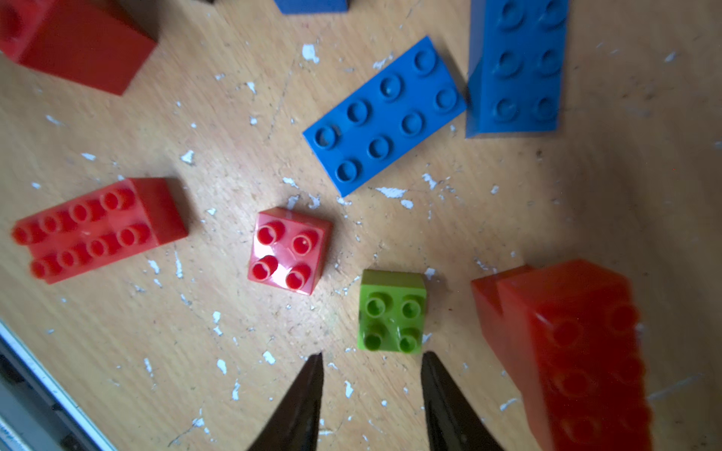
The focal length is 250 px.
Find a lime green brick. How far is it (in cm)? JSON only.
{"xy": [392, 303], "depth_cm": 11.9}
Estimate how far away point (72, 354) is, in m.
0.153
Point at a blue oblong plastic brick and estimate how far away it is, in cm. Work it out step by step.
Position in the image: (410, 100)
Endpoints: (321, 163), (448, 71)
Span in pixels = √((448 - 321)² + (163 - 71)²) = 157 px
Real span ≈ 6.2 cm
Depth = focal length · real span / span in pixels = 250 · 6.2 / 157 = 9.9 cm
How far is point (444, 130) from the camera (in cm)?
12.4
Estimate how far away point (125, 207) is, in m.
0.115
